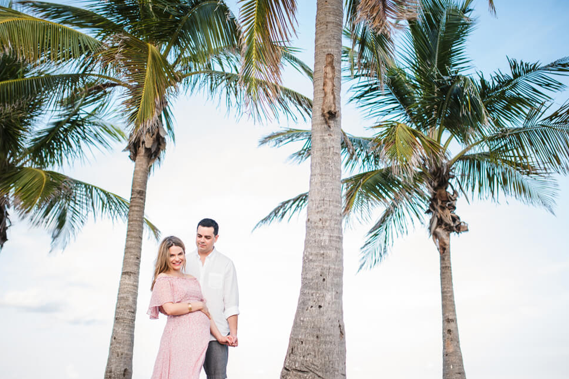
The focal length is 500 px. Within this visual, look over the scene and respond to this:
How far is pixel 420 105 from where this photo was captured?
10.9m

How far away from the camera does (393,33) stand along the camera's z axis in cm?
708

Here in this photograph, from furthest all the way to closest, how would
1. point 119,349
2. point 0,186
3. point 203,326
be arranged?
1. point 0,186
2. point 119,349
3. point 203,326

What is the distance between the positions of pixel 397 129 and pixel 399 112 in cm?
470

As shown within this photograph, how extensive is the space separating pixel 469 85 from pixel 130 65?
6.04 metres

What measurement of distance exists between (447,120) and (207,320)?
7928 millimetres

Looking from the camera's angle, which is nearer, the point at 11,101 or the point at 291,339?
the point at 291,339

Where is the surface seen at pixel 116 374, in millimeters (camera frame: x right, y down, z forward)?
(-2557, 2824, 7617)

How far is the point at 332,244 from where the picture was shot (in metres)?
5.05

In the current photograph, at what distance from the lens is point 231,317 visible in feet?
15.2

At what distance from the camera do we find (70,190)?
10555 millimetres

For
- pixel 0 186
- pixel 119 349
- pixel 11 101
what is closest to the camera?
pixel 119 349

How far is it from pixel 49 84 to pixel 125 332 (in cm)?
494

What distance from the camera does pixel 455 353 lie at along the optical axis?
989 centimetres

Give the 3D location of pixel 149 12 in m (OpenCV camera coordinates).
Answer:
(-2.33, -3.07, 8.71)

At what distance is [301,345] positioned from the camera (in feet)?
15.4

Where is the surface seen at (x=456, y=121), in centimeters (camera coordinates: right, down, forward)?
(356, -141, 1046)

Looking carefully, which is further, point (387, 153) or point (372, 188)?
point (372, 188)

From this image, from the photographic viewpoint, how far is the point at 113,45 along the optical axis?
302 inches

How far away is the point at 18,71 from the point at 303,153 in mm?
6753

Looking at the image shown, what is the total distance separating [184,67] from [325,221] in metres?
5.73

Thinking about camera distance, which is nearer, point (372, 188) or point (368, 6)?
point (368, 6)

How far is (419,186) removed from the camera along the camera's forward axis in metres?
11.7
